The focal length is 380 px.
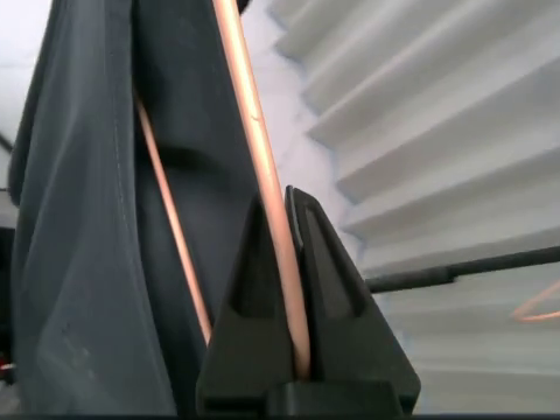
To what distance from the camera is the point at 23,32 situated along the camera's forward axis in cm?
105.4

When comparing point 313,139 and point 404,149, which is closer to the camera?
point 404,149

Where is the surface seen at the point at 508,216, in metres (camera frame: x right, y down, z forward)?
(0.645, 0.018, 1.111)

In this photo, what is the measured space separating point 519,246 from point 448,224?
220 mm

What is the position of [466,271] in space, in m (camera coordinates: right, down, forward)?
(0.300, 0.099, 0.630)

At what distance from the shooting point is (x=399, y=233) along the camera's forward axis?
4.659 ft

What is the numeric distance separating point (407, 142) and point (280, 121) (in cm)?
50.8

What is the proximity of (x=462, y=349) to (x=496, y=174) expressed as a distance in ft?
1.997

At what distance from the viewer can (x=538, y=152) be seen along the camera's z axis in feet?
3.319

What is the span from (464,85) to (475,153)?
7.93 inches

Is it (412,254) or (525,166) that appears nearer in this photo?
(525,166)

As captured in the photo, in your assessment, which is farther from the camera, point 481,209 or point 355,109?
point 355,109

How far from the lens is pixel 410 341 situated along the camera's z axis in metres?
1.483

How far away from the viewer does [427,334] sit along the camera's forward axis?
1.422 meters

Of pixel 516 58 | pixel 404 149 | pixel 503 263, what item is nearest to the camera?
pixel 503 263

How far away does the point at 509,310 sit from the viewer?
115.4cm

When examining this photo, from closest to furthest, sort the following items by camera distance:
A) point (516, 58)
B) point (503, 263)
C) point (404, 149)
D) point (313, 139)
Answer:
1. point (503, 263)
2. point (516, 58)
3. point (404, 149)
4. point (313, 139)

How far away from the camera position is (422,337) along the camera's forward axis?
144.8 cm

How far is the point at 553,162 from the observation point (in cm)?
99.6

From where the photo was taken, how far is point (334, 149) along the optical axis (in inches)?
63.38

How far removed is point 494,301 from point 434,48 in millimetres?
784

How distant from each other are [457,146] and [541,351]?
0.631 metres

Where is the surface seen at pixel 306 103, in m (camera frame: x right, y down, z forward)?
(0.110, -0.461, 1.635)
